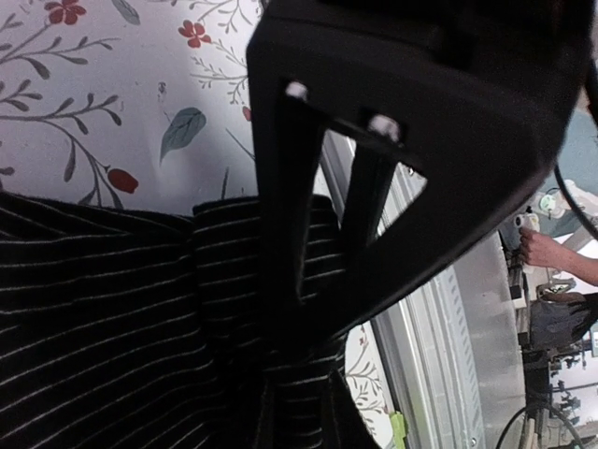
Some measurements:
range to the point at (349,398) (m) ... 0.072
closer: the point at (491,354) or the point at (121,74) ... point at (121,74)
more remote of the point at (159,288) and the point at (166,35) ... point at (166,35)
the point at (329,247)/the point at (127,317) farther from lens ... point at (329,247)
